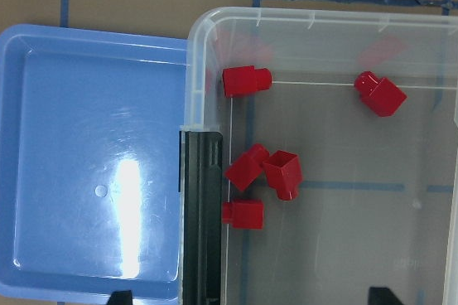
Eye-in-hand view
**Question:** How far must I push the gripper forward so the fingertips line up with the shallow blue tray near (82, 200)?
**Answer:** 331 mm.

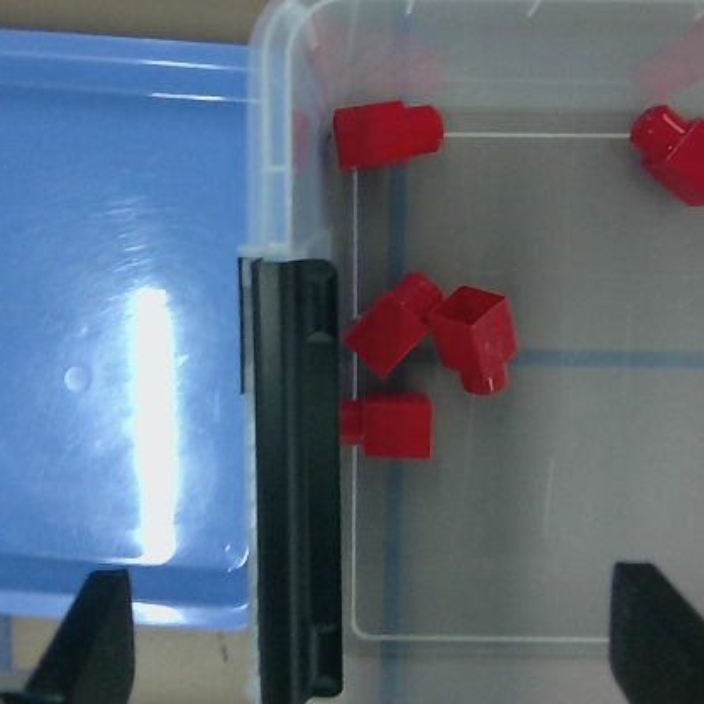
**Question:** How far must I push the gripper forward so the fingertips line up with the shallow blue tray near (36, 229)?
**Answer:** 310 mm.

